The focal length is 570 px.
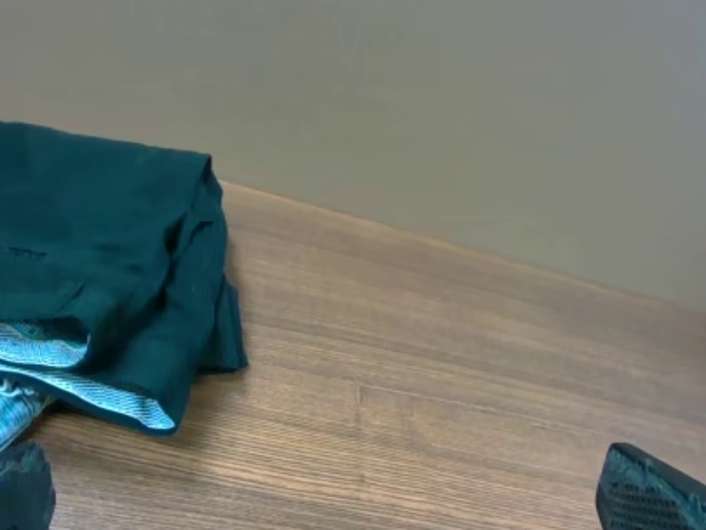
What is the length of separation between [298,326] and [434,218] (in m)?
0.271

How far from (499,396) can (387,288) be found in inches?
5.56

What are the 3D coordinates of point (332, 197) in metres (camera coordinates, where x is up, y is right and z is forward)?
(0.074, -0.024, 0.624)

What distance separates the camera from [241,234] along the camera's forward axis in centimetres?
51.8

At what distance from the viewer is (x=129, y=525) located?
25.0cm

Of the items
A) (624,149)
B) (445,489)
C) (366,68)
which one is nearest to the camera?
(445,489)

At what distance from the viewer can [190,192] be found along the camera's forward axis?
41.5cm

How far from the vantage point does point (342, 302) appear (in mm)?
472

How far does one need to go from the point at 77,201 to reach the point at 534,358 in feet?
1.251

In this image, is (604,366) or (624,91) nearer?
(604,366)

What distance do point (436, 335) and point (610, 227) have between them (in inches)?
11.73

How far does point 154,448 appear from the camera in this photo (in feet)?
0.946

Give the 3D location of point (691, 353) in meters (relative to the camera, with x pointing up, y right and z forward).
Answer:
(-0.093, 0.356, 0.605)

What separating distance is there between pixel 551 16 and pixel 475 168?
15.9 centimetres

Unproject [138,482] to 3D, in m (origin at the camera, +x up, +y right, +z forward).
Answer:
(-0.106, -0.105, 0.270)

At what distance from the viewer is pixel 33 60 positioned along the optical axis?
21.43 inches

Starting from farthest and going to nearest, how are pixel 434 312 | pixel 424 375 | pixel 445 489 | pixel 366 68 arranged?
pixel 366 68 → pixel 434 312 → pixel 424 375 → pixel 445 489

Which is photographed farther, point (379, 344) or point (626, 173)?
point (626, 173)

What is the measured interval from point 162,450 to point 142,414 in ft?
0.151

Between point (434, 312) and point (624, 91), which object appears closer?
point (434, 312)

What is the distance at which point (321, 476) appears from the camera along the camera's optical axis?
31.0 centimetres

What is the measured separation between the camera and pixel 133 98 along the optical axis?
22.25 inches

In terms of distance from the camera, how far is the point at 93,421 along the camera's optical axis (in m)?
0.290
